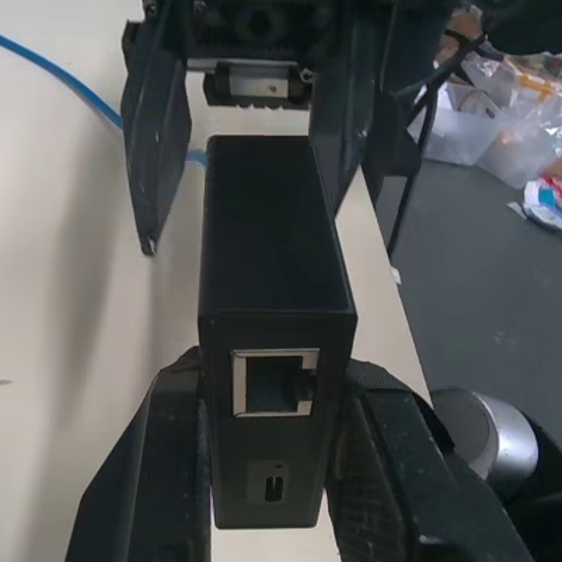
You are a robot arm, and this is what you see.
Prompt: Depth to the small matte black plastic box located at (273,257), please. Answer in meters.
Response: 0.079 m.

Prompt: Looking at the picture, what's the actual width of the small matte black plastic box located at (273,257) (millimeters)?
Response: Best guess: 21 mm.

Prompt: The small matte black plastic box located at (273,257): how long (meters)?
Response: Looks like 0.072 m.

